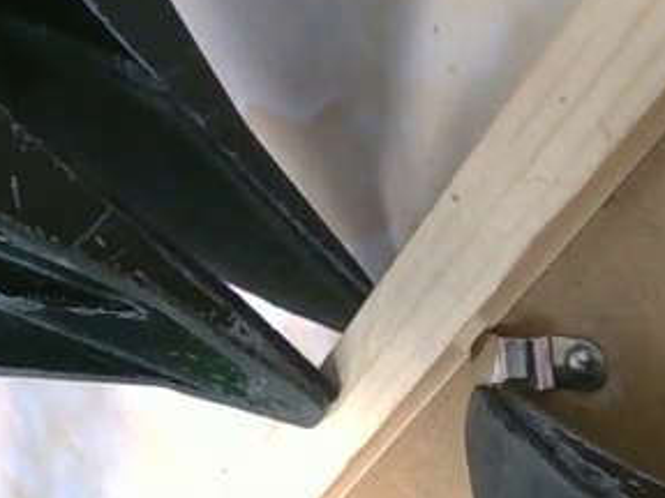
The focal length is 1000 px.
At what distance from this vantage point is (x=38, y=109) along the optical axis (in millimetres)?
160

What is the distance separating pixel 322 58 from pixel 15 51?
0.179ft

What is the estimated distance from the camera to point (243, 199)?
159 mm

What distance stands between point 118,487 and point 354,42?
163 mm

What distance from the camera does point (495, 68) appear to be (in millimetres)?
151

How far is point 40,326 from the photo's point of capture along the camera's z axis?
152mm

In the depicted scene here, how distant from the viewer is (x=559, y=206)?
0.124 metres

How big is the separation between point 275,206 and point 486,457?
50 mm

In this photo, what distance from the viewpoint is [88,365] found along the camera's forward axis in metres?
0.158

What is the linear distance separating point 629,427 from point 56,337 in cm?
8.6

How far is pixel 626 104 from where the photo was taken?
11.4 centimetres

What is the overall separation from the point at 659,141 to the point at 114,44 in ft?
0.245

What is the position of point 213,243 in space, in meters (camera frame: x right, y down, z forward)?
(-0.021, -0.001, 0.171)

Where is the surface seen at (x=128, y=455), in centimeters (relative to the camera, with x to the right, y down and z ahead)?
(-5.7, 5.7, 27.1)

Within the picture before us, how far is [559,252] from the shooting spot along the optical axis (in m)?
0.138

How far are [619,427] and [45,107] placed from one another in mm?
100

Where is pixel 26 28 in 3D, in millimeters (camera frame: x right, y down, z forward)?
(-46, -33, 146)

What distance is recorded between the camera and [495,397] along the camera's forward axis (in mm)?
140
